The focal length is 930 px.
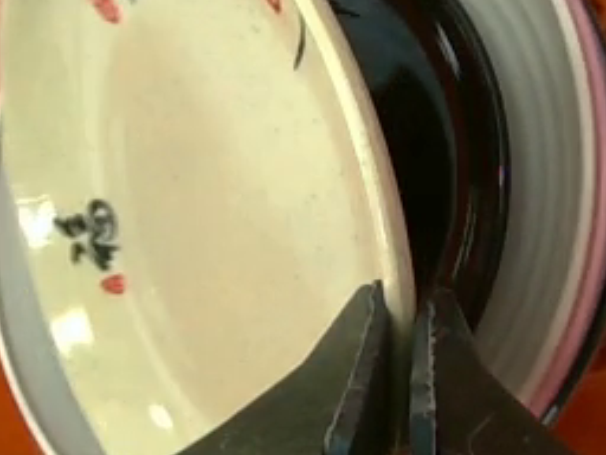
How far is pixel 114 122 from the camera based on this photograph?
22.9 centimetres

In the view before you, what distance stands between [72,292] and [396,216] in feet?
0.444

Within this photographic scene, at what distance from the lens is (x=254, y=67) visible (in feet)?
0.571

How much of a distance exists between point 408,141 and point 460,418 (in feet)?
0.426

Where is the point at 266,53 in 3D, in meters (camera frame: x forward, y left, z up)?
(0.169, 0.006, 0.031)

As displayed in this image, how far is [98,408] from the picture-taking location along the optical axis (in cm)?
23.9

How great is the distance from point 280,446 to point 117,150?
15.6cm

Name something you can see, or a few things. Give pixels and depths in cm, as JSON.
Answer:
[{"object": "cream plate", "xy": [173, 171], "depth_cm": 21.3}]

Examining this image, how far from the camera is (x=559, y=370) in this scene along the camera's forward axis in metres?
0.194

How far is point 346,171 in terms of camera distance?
15.7 cm

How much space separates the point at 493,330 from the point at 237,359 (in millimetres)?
56

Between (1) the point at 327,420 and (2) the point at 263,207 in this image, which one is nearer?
(1) the point at 327,420

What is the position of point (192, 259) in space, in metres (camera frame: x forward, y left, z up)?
(0.214, 0.024, -0.007)

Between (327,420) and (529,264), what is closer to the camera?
(327,420)

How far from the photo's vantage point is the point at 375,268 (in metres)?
0.146

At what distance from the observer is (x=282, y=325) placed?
0.613 ft

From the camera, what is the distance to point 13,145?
0.791 feet
